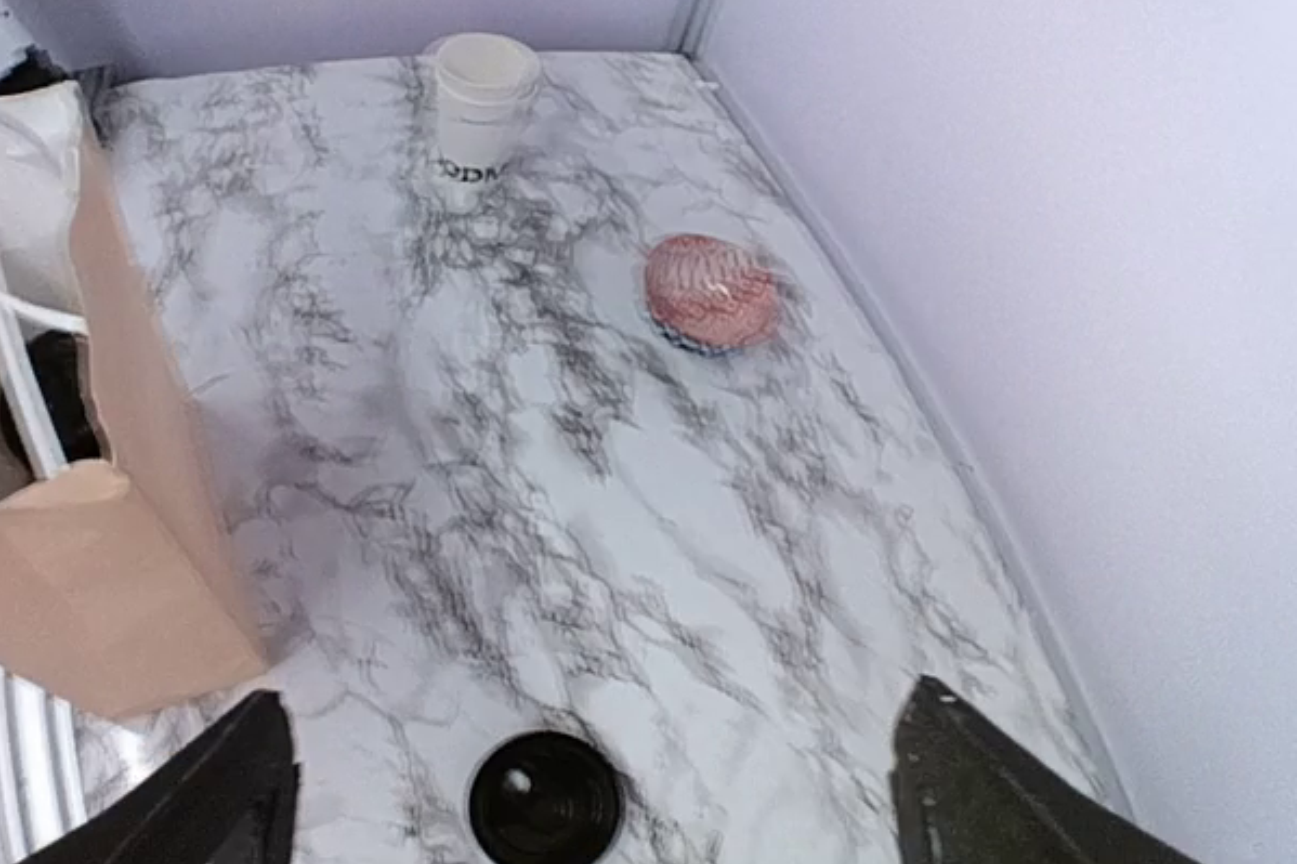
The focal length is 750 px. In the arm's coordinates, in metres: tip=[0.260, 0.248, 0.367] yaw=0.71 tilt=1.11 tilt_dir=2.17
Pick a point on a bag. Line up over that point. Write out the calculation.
Bag: at (92, 581)
Where the gripper would land: (459, 819)
Offset right in the image ≈ -0.149 m
Offset up in the image ≈ 0.057 m
Image right, in the arm's axes = (cos(yaw), sin(yaw)) = (cos(0.71), sin(0.71)) = (0.758, 0.652)
Image up, in the arm's axes = (-sin(yaw), cos(yaw)) = (-0.652, 0.758)
Move = offset right * image right + offset up * image up = -0.149 * (0.758, 0.652) + 0.057 * (-0.652, 0.758) = (-0.150, -0.054) m
Target = tip + move = (0.260, 0.248) + (-0.150, -0.054) = (0.110, 0.194) m
Length of the move = sqrt((-0.150)^2 + (-0.054)^2) = 0.159 m
Lined up before moving (within 0.02 m)? 0.159 >= 0.02, so no
